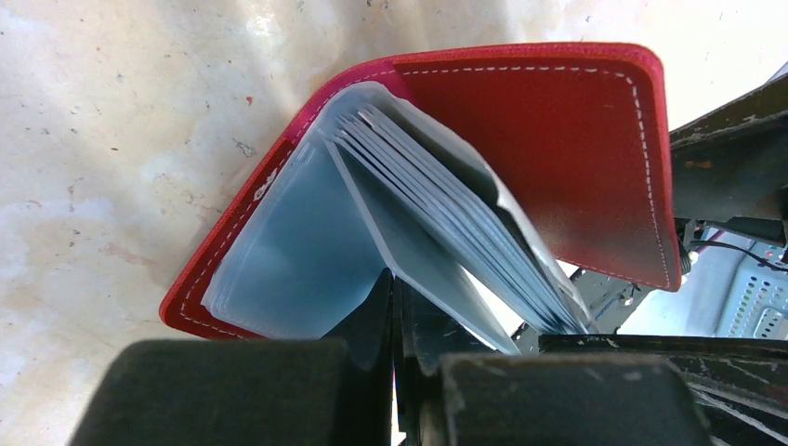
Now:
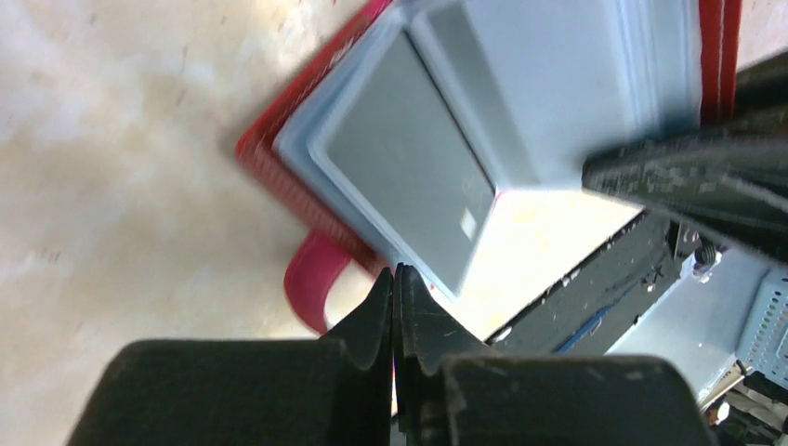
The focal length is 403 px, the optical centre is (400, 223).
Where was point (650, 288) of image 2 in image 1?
[628, 302]
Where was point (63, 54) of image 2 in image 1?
out of view
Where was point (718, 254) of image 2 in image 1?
[695, 255]
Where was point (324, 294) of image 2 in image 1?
hidden
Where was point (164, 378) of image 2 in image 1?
on the gripper
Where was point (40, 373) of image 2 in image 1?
out of view
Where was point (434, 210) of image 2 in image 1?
hidden
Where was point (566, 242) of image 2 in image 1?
hidden
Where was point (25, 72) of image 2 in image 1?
out of view
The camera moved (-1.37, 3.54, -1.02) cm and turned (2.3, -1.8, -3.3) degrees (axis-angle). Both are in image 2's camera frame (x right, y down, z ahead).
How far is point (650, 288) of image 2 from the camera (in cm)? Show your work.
In image 1: (628, 302)
Lens distortion: small
With the camera's turn undone = (628, 302) rotated by (-2.3, 1.8, 3.3) degrees = (642, 334)
Parallax in y = 334 - 288 = 46 px
Pixels from centre = 334 - 223 = 111 px
Depth = (focal length · move down - pixels from centre · move ahead) / parallax = (403 · 3.54 - 111 · (-1.02)) / 46 = (1426.62 - (-113.22)) / 46 = 1539.84 / 46 = 33.5 cm
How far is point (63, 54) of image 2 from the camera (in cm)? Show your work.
In image 1: out of view, so can't triangulate
Estimated depth ≈ 8.8 cm
